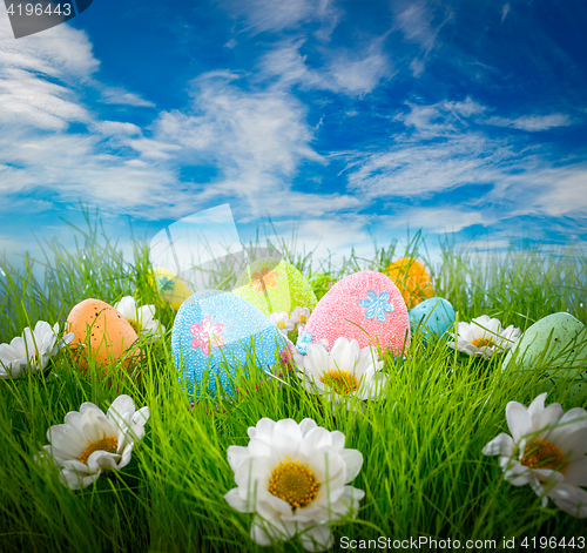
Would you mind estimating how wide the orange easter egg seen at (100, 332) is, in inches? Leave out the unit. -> 1.1
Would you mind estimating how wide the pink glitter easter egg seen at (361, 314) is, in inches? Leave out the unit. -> 1.7
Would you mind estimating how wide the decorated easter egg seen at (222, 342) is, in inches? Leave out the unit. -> 1.7
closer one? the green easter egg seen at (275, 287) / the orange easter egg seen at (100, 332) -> orange easter egg
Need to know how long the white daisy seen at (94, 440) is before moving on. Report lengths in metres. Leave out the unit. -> 0.038
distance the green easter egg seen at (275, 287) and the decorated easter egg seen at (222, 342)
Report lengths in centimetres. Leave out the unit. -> 6.7
